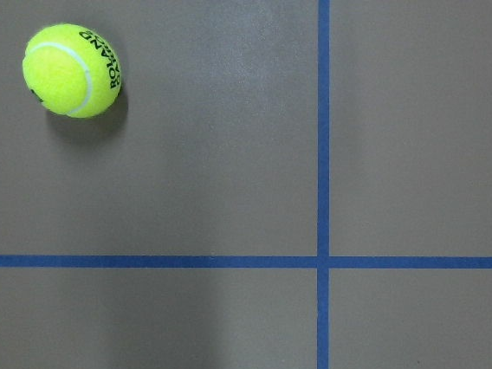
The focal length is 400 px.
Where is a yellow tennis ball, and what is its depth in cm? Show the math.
Pixel: (71, 68)
Edge pixels: (62, 113), (82, 27)
Apparent size = √((82 − 62)² + (113 − 27)²) = 88 px
Physical size ≈ 6.5 cm
Depth = focal length × physical size ÷ apparent size = 400 × 6.5 ÷ 88 = 29.5 cm
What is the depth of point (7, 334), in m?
0.329
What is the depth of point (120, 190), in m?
0.339
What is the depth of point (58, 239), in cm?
33.5
